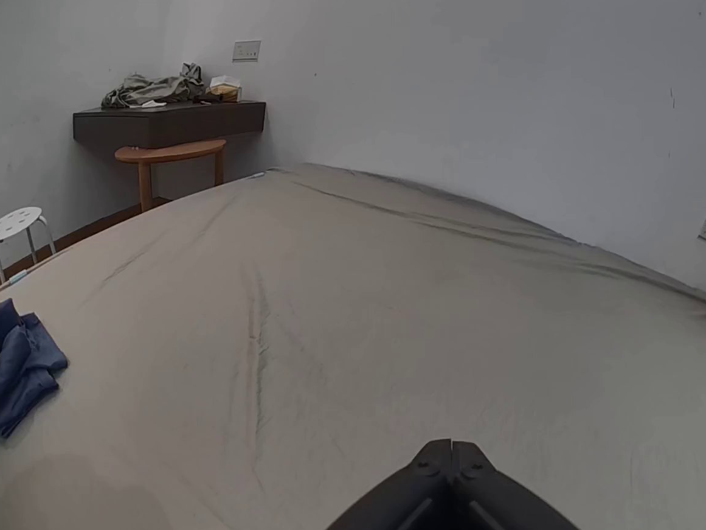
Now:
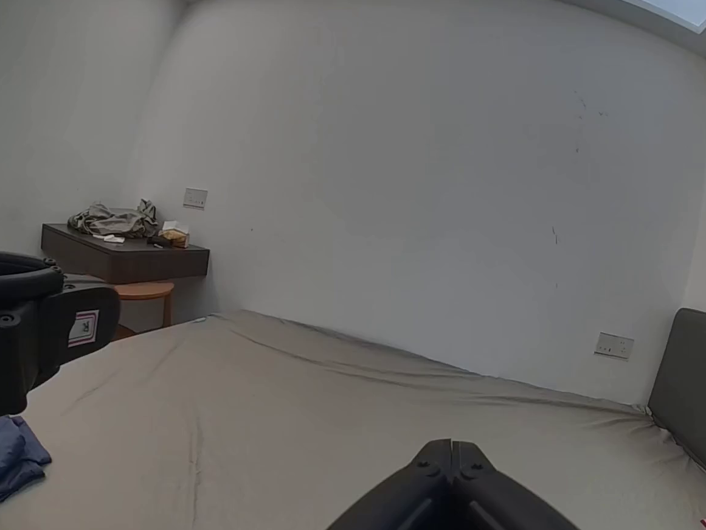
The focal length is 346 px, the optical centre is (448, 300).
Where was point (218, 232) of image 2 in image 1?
[274, 84]
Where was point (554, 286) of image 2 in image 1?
[666, 155]
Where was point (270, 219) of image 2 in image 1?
[337, 61]
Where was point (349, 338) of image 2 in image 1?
[430, 191]
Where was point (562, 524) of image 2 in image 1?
on the gripper
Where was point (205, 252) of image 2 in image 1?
[261, 105]
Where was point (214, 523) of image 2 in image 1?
[287, 424]
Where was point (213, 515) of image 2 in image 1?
[284, 412]
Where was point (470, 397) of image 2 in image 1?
[572, 264]
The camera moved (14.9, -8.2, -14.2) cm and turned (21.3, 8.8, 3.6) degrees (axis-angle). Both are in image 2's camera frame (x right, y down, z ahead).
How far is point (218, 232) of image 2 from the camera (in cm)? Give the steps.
Match in image 1: (274, 84)
Lens distortion: too large to triangulate
Depth ≈ 148.7 cm
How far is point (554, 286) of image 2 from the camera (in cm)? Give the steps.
Match in image 1: (666, 155)
Lens distortion: too large to triangulate
Depth ≈ 140.6 cm
